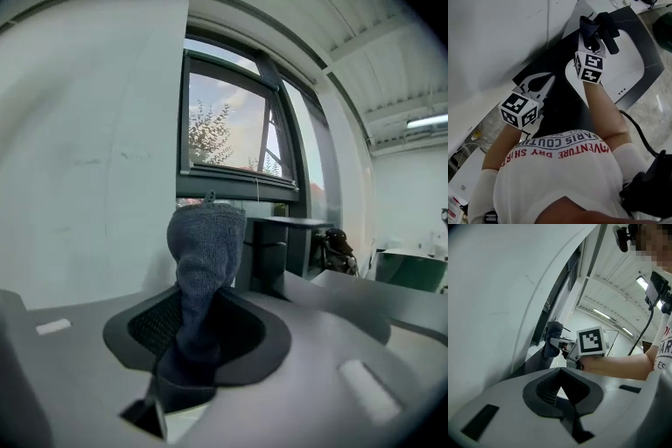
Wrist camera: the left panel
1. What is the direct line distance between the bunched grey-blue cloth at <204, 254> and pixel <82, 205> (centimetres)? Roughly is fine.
roughly 18 cm
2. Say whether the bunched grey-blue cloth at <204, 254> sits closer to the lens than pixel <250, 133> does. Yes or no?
yes
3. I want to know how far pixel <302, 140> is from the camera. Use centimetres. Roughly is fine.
roughly 75 cm
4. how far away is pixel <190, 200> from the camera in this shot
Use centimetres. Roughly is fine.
roughly 54 cm
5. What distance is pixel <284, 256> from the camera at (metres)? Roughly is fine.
roughly 0.14 m
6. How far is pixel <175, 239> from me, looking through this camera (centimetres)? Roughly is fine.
roughly 10 cm
